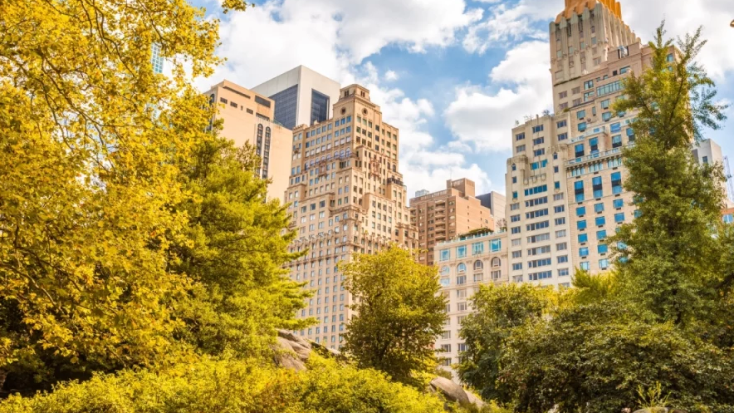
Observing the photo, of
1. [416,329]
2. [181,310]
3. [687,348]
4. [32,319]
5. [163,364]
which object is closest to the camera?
[32,319]

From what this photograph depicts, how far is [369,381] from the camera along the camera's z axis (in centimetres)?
1695

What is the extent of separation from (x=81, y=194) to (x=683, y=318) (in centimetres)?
2424

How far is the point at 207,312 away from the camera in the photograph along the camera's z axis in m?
23.7

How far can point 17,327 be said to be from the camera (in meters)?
21.8

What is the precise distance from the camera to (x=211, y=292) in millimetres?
25750

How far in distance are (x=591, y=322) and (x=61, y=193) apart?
1861cm

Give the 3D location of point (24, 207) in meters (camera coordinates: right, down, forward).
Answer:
(-5.35, 0.01, 9.53)

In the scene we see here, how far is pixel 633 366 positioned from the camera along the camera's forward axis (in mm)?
18322

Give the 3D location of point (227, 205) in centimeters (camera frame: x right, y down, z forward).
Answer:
(-603, -4, 2628)

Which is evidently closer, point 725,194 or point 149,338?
point 149,338

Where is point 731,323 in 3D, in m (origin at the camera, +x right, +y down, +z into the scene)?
(13.04, 4.19, 21.88)

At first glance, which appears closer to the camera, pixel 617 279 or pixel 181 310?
pixel 181 310

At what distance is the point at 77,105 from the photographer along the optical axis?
1150 centimetres

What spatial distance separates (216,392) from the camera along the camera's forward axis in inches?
546

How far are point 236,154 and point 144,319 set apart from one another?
24.0m

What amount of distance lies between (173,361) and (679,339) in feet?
48.4

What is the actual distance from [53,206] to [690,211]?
25.6 m

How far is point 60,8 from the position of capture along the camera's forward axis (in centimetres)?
1156

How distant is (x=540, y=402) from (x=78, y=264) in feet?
51.8

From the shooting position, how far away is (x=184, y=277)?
13.5 metres

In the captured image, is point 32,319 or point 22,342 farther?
point 22,342

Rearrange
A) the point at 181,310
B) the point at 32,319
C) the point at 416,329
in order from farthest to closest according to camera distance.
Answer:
the point at 416,329
the point at 181,310
the point at 32,319
